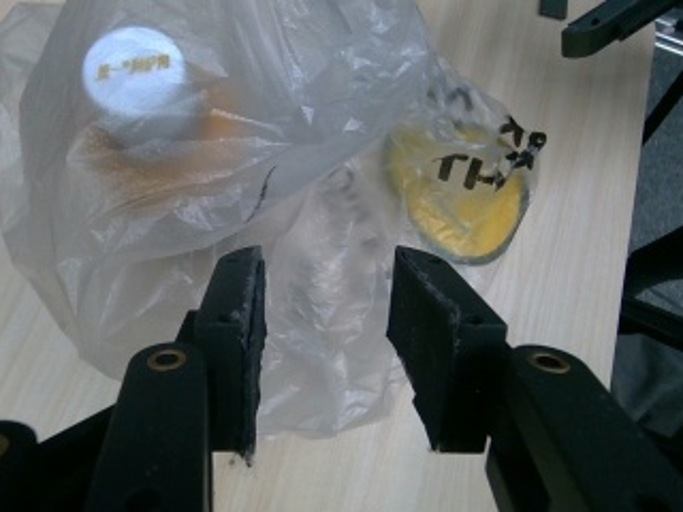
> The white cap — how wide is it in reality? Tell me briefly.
Width-wise, the white cap comes in at 2.8 centimetres.
